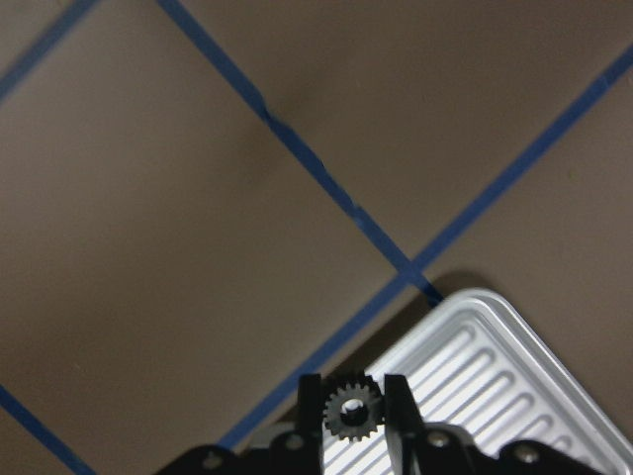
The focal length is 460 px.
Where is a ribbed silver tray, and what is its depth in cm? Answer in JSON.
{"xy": [482, 375], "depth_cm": 29.7}
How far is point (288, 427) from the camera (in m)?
0.132
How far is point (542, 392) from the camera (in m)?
0.299
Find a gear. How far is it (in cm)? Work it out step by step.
Location: (354, 406)
Edges: (353, 373), (353, 439)
Size in pixels = 439 - 373 = 66 px
Real size ≈ 2.1 cm
Depth = focal length * real size / size in pixels = 460 * 2.1 / 66 = 14.6 cm
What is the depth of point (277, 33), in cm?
26.8
